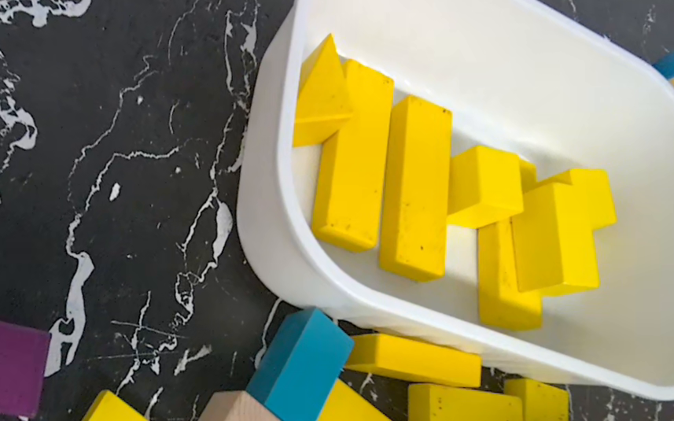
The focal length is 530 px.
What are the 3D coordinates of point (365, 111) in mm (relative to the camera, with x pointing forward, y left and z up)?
(300, -10, 46)

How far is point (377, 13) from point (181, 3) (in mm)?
98

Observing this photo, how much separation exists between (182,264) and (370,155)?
11.2 centimetres

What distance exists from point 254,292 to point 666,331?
20.1 cm

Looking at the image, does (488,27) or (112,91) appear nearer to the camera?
(112,91)

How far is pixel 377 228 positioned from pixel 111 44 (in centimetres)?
15.5

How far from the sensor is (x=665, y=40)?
515 mm

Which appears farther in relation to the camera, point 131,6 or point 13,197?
point 131,6

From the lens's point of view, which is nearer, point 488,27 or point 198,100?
point 198,100

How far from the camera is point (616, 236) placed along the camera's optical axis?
0.357 metres

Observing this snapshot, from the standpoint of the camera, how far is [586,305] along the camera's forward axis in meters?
0.346

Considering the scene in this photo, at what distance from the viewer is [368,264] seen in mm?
291

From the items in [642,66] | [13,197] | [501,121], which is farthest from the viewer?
[501,121]

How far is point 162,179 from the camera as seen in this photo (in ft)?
0.792

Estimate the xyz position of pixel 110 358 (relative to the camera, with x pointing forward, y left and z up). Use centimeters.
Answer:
(20.3, 9.4, -5.7)

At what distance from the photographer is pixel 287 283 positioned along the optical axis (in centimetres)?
22.8

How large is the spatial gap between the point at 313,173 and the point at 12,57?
155 mm

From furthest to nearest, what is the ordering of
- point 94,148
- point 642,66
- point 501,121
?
point 501,121
point 642,66
point 94,148

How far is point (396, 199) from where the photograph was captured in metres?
0.298

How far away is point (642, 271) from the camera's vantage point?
1.106 ft

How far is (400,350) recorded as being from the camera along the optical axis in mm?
253

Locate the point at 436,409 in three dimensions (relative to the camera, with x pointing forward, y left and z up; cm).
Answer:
(27.3, -4.5, -9.1)

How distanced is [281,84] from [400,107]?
0.118m
